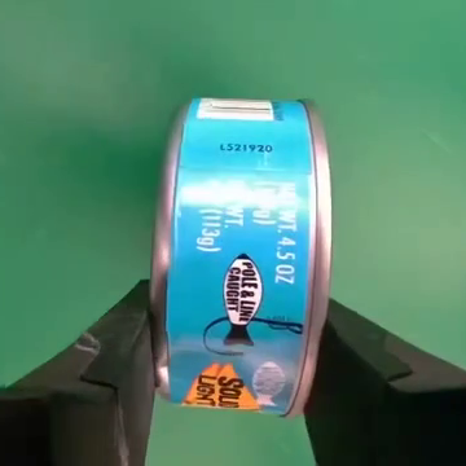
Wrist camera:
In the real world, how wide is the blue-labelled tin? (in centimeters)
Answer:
3.4 cm
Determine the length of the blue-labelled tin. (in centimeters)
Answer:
6.8 cm
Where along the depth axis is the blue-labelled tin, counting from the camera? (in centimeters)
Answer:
8.1 cm
